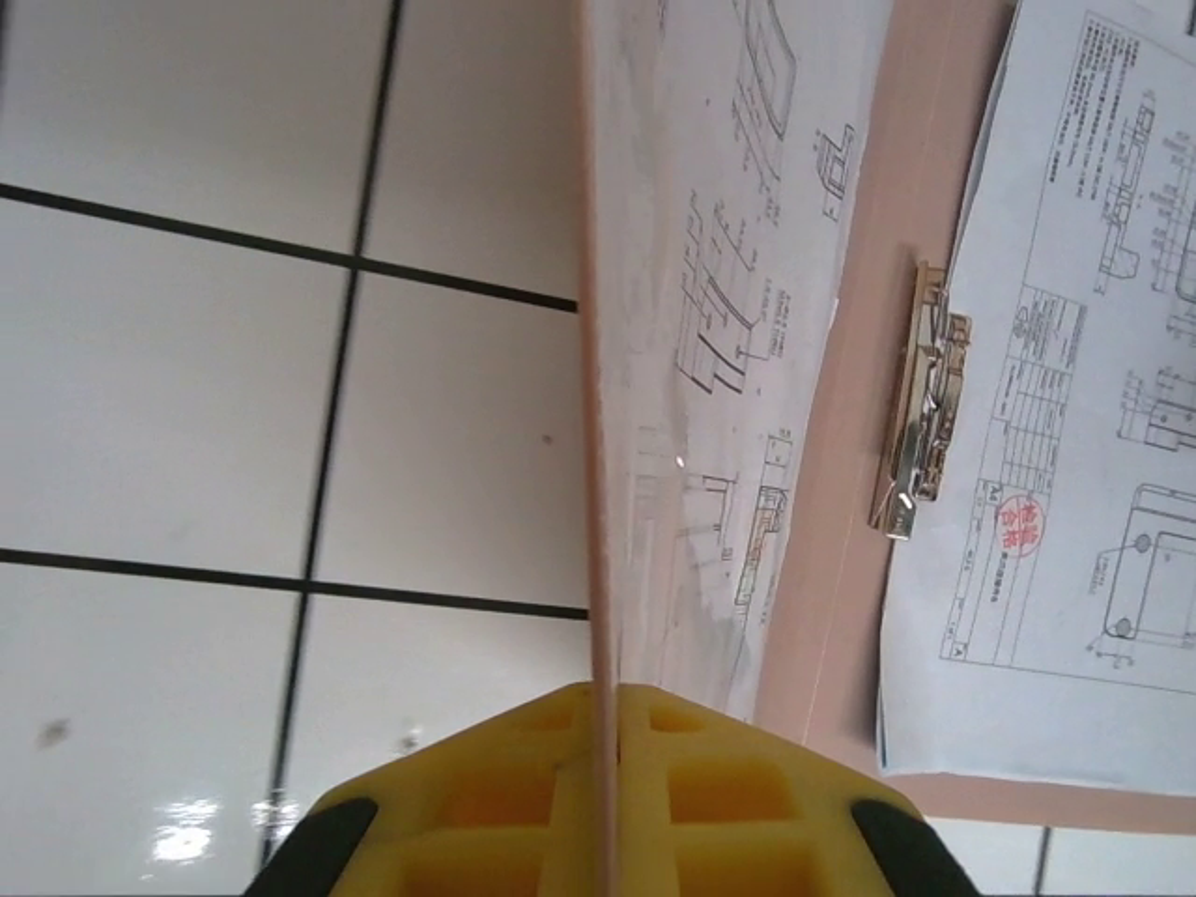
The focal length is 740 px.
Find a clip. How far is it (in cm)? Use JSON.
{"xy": [916, 430], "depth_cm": 27.4}
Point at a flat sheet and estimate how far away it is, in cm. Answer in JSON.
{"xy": [1084, 469], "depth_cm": 29.4}
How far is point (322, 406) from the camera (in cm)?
22.4
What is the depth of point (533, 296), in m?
0.238
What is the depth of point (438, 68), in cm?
22.6
